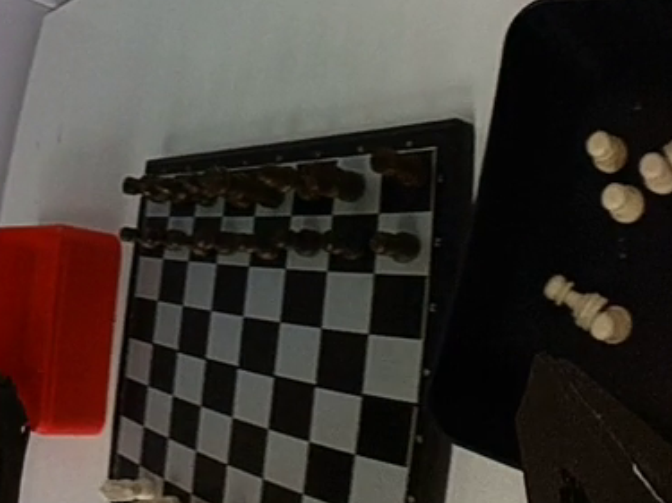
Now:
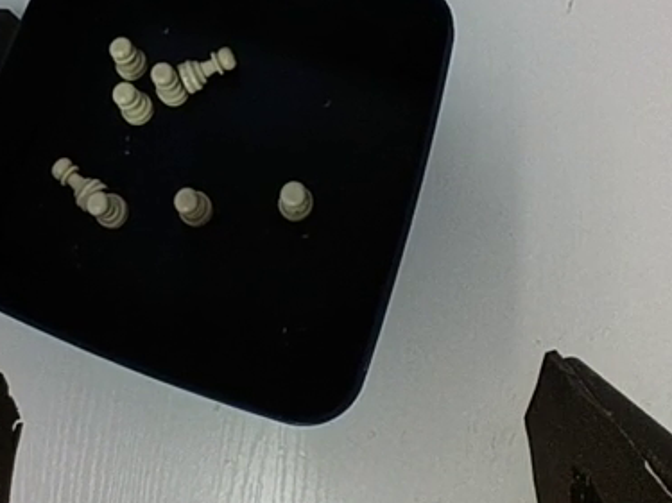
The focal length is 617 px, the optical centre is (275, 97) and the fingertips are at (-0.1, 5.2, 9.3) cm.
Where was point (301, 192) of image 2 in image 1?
out of view
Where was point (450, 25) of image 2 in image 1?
out of view
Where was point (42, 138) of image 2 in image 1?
[525, 255]
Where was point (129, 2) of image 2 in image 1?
[591, 85]
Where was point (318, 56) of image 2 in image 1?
out of view
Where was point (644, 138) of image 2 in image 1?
out of view
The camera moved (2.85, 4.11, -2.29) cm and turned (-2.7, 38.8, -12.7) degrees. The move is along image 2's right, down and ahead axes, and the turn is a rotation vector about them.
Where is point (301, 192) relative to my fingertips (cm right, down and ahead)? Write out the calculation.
Same point in image 1: out of view, so can't triangulate
Depth ~ 25.7 cm
Right of the camera = (x - centre x) * depth / focal length = (301 - 275) * 25.7 / 617 = 1.1 cm
Down from the camera = (y - centre y) * depth / focal length = (192 - 97) * 25.7 / 617 = 4.0 cm
From the fingertips = (right, down, depth) - fingertips = (1.1, 4.0, 25.7) - (-0.1, 5.2, 9.3) = (1.2, -1.2, 16.4) cm
Between the fingers? no
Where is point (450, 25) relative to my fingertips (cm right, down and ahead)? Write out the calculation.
Same point in image 1: out of view, so can't triangulate
Depth ~ 24.0 cm
Right of the camera ~ 7.0 cm
Down from the camera ~ -2.9 cm
From the fingertips = (right, down, depth) - fingertips = (7.0, -2.9, 24.0) - (-0.1, 5.2, 9.3) = (7.1, -8.1, 14.7) cm
Between the fingers? no
